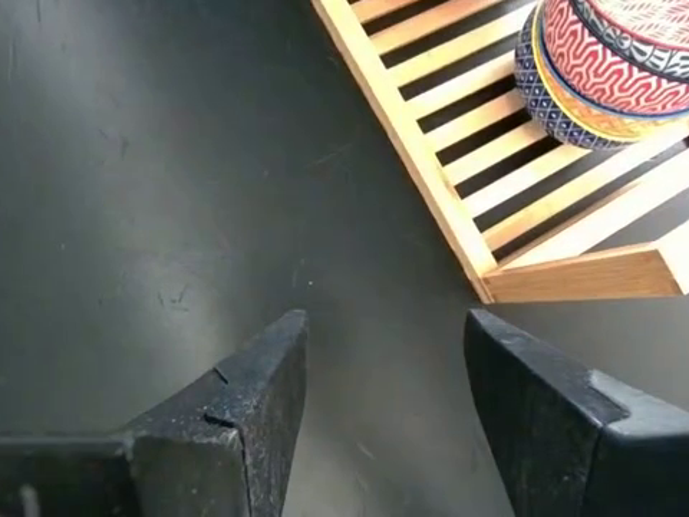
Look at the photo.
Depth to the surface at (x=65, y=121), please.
Around 30 cm

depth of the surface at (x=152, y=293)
Around 30 cm

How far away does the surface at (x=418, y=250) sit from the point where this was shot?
Around 32 cm

